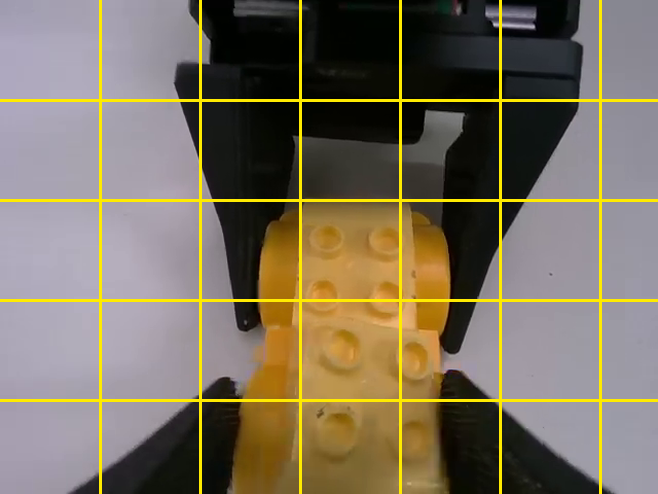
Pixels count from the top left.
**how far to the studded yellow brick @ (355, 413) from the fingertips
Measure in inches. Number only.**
0.5

